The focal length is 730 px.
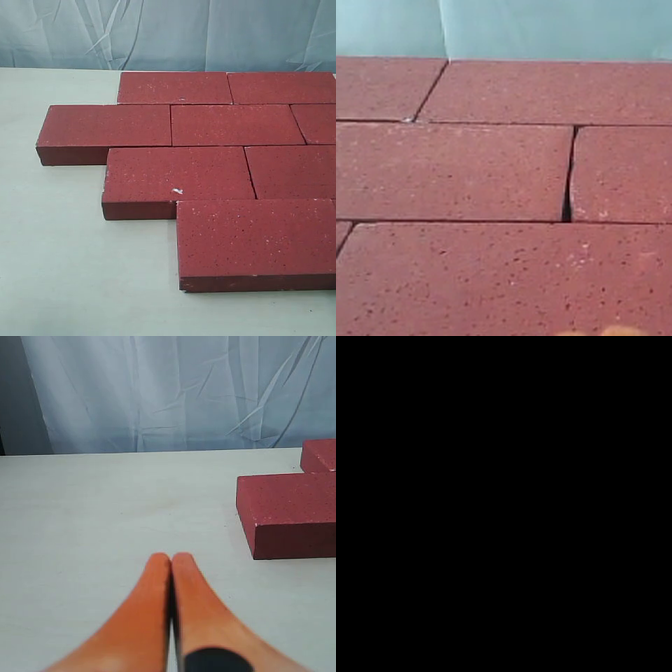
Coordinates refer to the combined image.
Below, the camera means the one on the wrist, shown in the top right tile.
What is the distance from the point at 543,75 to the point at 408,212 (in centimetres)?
20.8

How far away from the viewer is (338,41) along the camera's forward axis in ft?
2.473

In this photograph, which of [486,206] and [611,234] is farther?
[486,206]

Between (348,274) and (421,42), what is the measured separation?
15.80 inches

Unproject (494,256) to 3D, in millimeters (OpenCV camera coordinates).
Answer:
(-5, 45, 377)

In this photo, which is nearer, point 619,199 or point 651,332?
point 651,332

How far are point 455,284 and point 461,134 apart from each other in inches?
6.32

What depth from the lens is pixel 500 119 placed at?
0.517 m

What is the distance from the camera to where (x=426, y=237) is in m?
0.396

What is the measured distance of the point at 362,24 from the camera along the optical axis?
2.428 ft

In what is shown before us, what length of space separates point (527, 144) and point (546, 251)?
0.120 m

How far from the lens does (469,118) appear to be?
52.2 cm

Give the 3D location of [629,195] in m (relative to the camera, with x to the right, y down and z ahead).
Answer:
(0.072, 0.016, 0.418)

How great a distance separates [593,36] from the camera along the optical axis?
27.48 inches

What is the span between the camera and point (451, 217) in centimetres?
41.1

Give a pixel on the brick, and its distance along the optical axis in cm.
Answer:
[562, 302], 34.0 cm

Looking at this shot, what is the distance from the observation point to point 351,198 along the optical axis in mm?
437

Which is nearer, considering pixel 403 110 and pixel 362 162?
pixel 362 162
